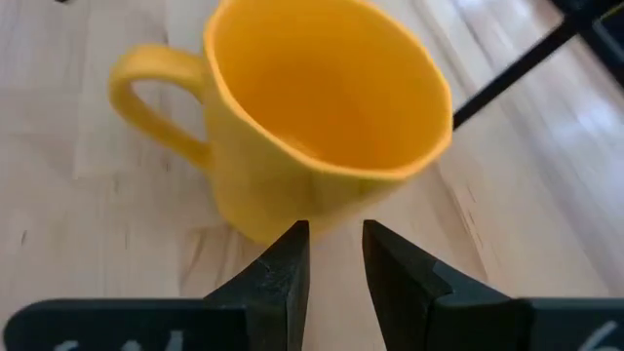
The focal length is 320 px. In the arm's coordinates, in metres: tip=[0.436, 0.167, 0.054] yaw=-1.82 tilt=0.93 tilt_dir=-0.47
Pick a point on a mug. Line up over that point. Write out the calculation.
Mug: pixel (322, 117)
Going straight down, the gripper lands at: (292, 277)
Gap right in the image ≈ 0.002 m
Gap up in the image ≈ 0.071 m
Image right, in the arm's axes = (cos(yaw), sin(yaw)) = (cos(-1.82), sin(-1.82)) = (-0.247, -0.969)
Image up, in the arm's axes = (-sin(yaw), cos(yaw)) = (0.969, -0.247)
Move = gap right * image right + gap up * image up = 0.002 * (-0.247, -0.969) + 0.071 * (0.969, -0.247) = (0.068, -0.019) m
Goal = tip + move = (0.436, 0.167) + (0.068, -0.019) = (0.504, 0.148) m
Distance to move = sqrt(0.068^2 + (-0.019)^2) = 0.071 m
Lined up before the move (within 0.02 m)? 0.071 >= 0.02, so no
